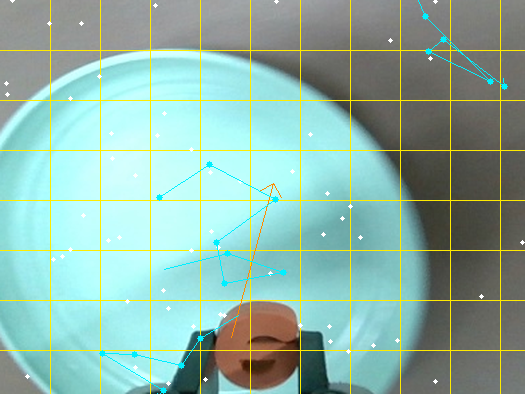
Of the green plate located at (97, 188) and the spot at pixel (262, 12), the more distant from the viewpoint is the green plate located at (97, 188).
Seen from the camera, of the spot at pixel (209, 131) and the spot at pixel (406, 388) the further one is the spot at pixel (406, 388).
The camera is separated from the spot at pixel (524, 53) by 19.9 centimeters.
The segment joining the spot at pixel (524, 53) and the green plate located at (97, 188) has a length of 19.2 centimeters.
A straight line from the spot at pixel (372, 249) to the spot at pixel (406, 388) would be 8.6 centimeters long.
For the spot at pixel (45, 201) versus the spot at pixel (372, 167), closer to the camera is the spot at pixel (372, 167).
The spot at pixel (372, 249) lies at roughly 22.1 centimeters from the camera.
